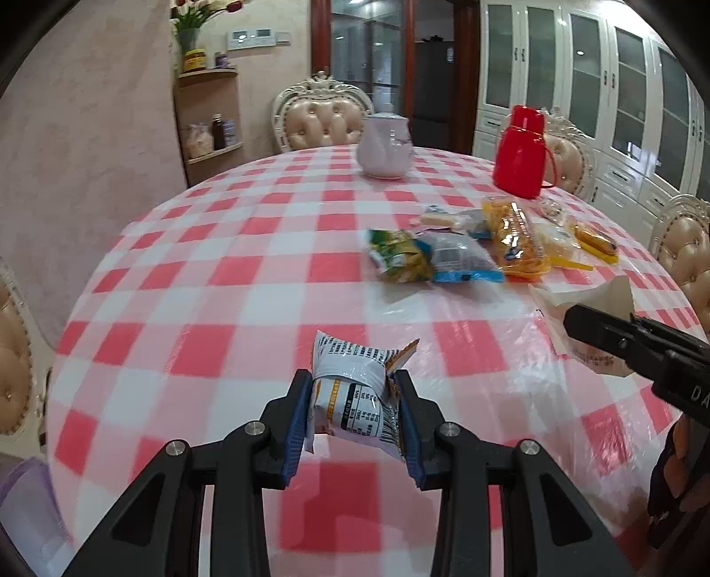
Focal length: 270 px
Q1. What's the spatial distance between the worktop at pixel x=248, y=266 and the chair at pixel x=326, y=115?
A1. 46.9 inches

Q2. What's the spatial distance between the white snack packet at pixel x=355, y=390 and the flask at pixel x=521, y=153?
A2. 25.7 inches

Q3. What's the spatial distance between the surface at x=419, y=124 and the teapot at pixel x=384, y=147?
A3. 83.1 inches

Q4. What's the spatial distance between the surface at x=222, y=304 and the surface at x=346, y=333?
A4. 4.9 inches

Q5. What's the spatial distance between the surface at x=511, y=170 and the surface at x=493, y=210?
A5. 14.0 inches

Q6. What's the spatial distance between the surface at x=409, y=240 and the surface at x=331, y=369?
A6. 7.7 inches

